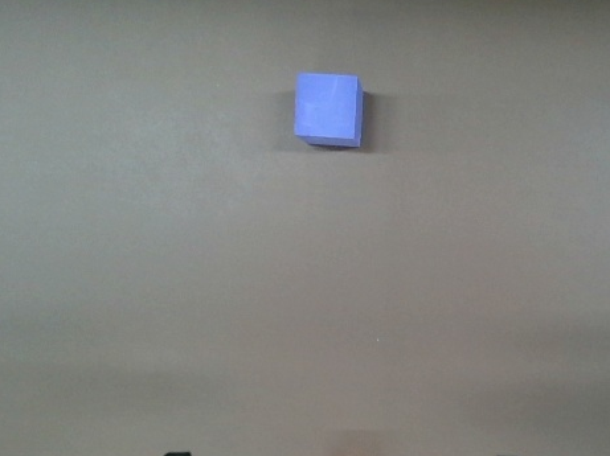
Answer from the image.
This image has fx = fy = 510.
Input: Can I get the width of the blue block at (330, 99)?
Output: About 6.4 cm.
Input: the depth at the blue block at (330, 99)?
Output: About 49.5 cm.
